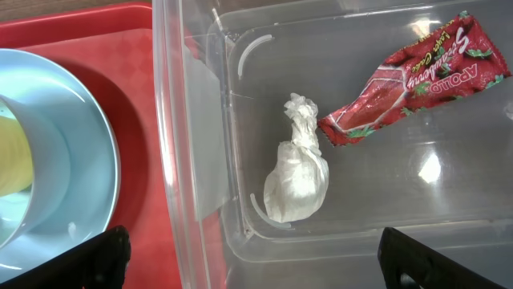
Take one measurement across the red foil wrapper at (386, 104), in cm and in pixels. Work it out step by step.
Real span ≈ 13.2 cm
Endpoints: (329, 139), (490, 41)
Apparent span = sqrt((490 - 329)^2 + (139 - 41)^2) = 188 px
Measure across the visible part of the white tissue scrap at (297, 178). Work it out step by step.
Real span ≈ 8.1 cm
Endpoints: (287, 221), (316, 104)
Apparent span = sqrt((316 - 287)^2 + (221 - 104)^2) = 121 px
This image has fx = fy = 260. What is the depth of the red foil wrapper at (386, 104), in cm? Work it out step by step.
Distance from the camera = focal length * real span / apparent span = 260 * 13.2 / 188 = 18.3 cm
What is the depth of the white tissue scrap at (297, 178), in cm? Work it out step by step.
Distance from the camera = focal length * real span / apparent span = 260 * 8.1 / 121 = 17.4 cm
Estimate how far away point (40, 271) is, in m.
0.06
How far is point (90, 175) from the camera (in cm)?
20.7
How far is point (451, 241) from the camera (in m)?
0.19
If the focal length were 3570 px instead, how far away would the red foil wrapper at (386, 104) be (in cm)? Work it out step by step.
Distance from the camera = focal length * real span / apparent span = 3570 * 13.2 / 188 = 250.7 cm
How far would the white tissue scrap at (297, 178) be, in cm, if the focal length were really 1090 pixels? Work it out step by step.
Distance from the camera = focal length * real span / apparent span = 1090 * 8.1 / 121 = 73.0 cm
